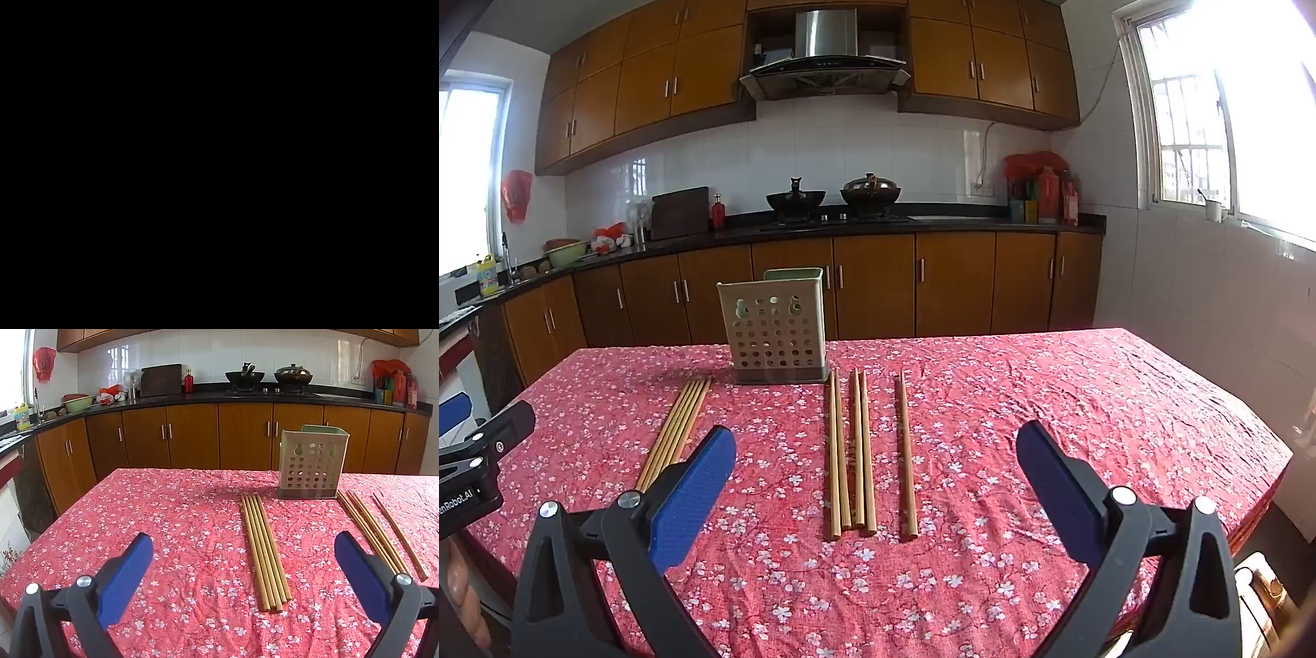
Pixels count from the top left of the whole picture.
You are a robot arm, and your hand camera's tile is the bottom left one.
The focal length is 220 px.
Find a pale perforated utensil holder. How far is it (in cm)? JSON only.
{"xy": [310, 463], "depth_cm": 41.9}
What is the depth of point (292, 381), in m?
1.599
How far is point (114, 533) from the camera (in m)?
0.326
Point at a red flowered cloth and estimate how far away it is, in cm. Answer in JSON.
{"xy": [182, 526], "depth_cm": 36.0}
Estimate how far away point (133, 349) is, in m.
1.759
